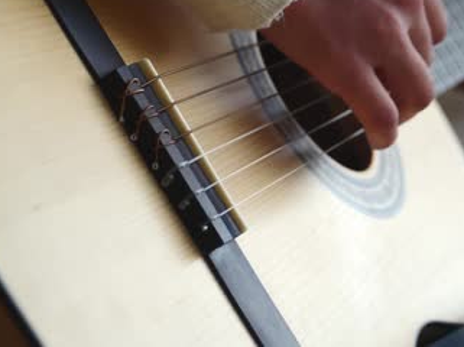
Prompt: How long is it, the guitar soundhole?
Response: 8.2 cm

